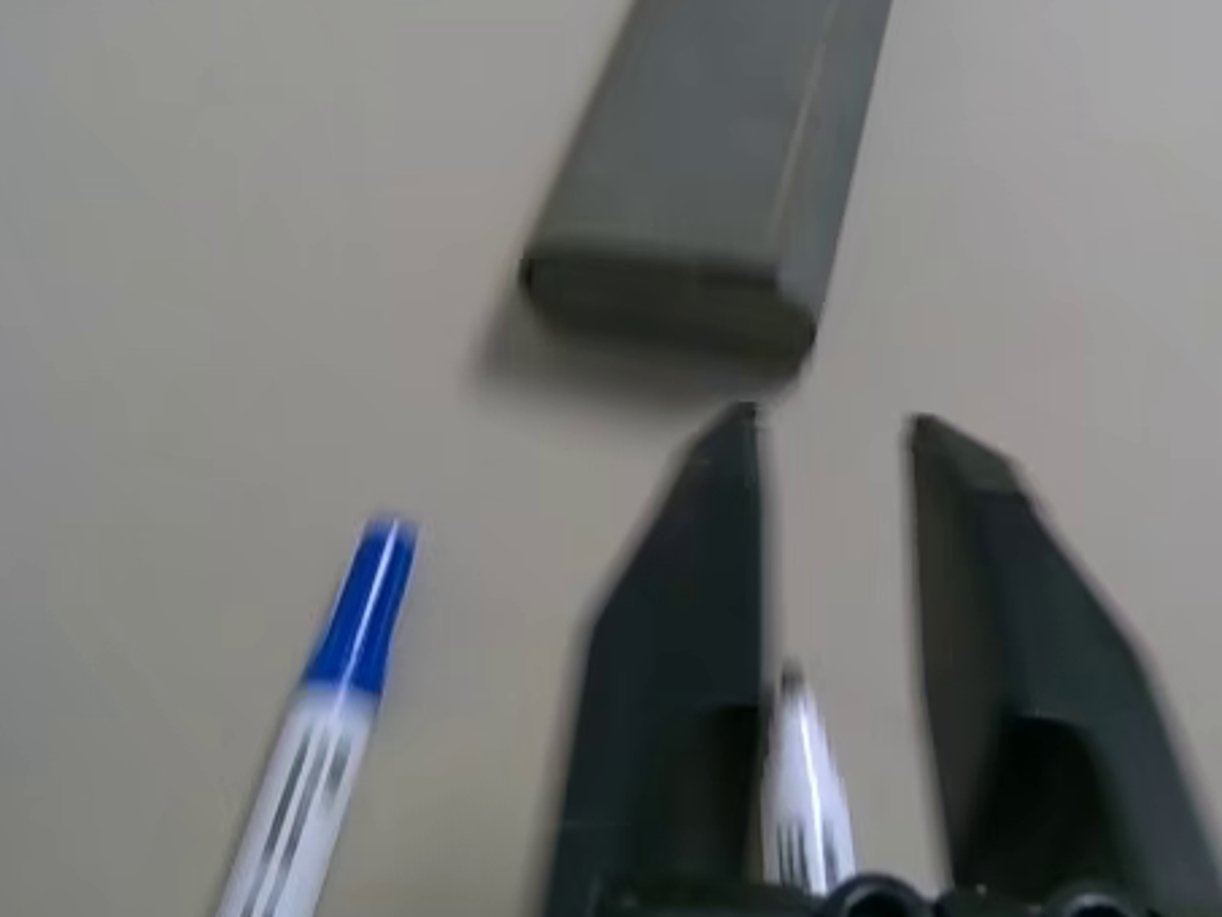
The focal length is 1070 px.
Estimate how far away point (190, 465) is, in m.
0.215
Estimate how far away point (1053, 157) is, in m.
0.251
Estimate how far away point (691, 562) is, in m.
0.097
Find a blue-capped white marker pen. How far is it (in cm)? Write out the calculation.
Pixel: (311, 772)
Endpoints: (266, 771), (348, 797)
Size in the image = √((348 - 266)² + (797 - 771)²) = 86 px
Actual size ≈ 1.5 cm
Depth = focal length × actual size / size in the image = 1070 × 1.5 / 86 = 18.7 cm
